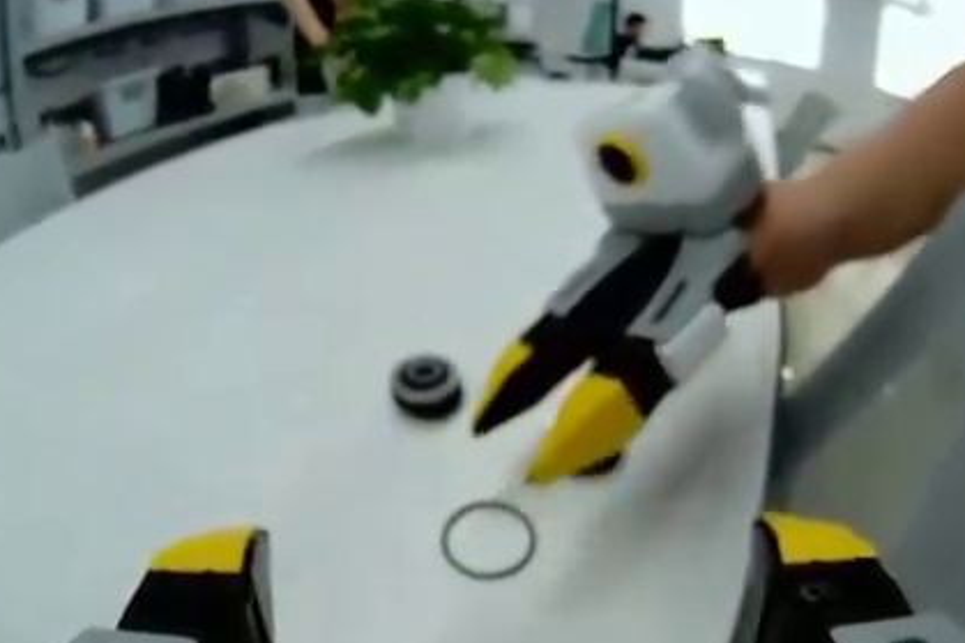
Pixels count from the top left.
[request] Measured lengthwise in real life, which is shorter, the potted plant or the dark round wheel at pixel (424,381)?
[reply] dark round wheel
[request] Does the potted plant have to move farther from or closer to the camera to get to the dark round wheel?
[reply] closer
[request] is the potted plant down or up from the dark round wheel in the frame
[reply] up
